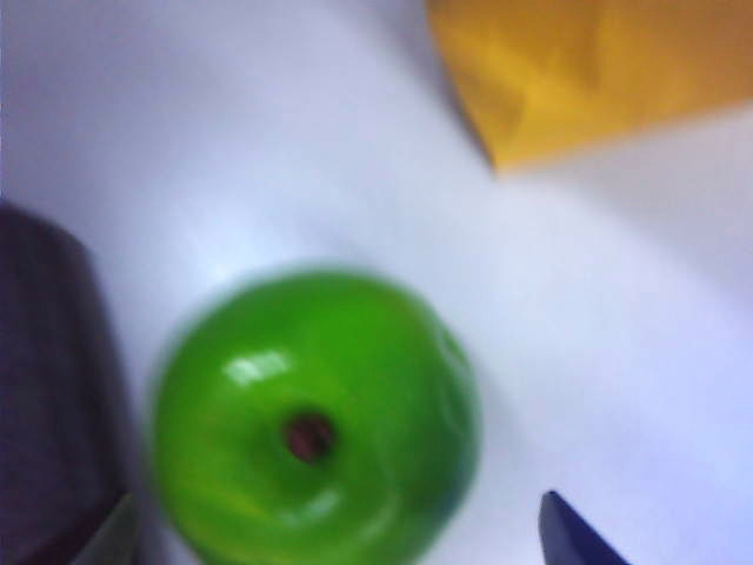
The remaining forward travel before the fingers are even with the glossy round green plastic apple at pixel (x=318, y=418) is 0.009 m.
